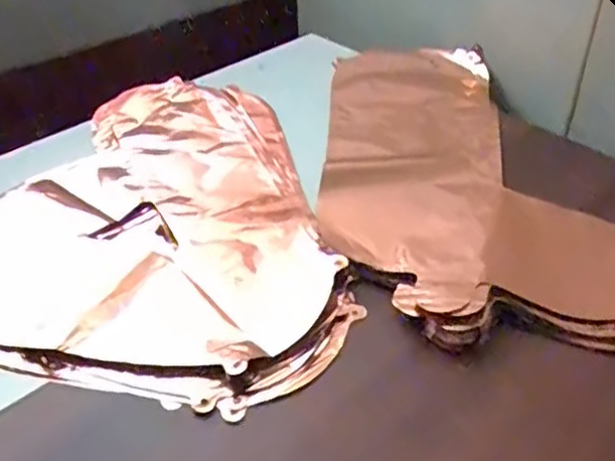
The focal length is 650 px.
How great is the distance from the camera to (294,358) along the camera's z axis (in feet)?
1.383

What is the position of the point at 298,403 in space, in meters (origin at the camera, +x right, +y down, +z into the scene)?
(-0.006, 0.106, 0.400)

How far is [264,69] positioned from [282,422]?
560 mm

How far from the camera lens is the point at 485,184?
560mm

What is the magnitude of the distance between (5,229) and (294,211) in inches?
8.88

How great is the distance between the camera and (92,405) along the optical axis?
39.3 cm

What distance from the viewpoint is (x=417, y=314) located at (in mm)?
440

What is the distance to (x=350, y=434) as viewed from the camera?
380mm

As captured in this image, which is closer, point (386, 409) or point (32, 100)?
point (386, 409)

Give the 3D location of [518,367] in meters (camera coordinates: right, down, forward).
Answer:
(0.132, 0.085, 0.402)

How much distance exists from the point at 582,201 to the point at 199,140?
0.350 meters

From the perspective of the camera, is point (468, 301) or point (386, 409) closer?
point (386, 409)

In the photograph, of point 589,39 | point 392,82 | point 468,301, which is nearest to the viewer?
point 468,301

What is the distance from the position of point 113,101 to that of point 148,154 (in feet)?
0.412

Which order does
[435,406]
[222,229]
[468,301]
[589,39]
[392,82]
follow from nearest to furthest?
1. [435,406]
2. [468,301]
3. [222,229]
4. [589,39]
5. [392,82]

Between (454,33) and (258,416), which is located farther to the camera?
(454,33)

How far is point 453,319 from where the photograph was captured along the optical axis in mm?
427

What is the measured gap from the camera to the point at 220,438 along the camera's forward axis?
383 millimetres

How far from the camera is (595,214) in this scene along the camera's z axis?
549 millimetres

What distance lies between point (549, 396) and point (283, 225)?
0.235m

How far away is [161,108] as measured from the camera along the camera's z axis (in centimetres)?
67.6

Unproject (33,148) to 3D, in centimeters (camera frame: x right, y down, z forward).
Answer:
(-26.3, -7.9, 62.7)

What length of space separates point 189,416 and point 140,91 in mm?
414
